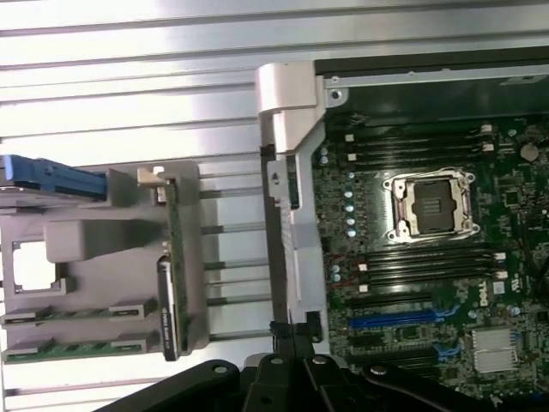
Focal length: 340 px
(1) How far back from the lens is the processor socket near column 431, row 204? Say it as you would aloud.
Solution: three hundred sixty-five millimetres
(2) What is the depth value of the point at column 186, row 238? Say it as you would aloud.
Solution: three hundred seventy-two millimetres
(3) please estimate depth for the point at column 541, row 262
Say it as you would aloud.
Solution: three hundred sixty-seven millimetres
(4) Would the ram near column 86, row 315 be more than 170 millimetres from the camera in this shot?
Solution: yep
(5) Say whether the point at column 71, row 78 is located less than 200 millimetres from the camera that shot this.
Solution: nope
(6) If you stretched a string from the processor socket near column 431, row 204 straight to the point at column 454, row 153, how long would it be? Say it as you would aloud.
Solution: sixty-two millimetres
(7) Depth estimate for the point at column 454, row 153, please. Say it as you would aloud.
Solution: three hundred sixty-six millimetres
